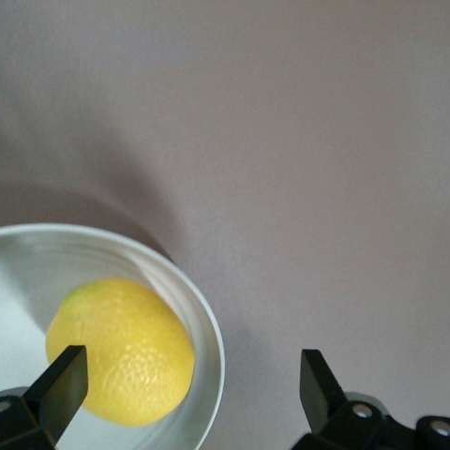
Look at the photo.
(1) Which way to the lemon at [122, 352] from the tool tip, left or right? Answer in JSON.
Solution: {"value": "left"}
